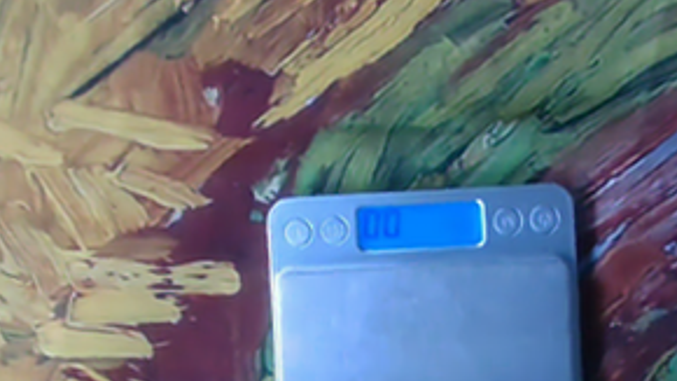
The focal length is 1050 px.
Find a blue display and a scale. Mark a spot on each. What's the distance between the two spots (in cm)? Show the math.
Blue display: at (395, 225), depth ≈ 34.6 cm
Scale: at (423, 279), depth ≈ 34.3 cm
Gap across the image ≈ 2.0 cm
Depth gap = 34.6 − 34.3 = 0.3 cm
Total distance = √(gap across the image² + depth gap²) = √(2.0² + 0.3²) = 2.0 cm
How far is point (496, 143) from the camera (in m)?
0.347
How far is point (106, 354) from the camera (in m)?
0.358
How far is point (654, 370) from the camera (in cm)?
35.1
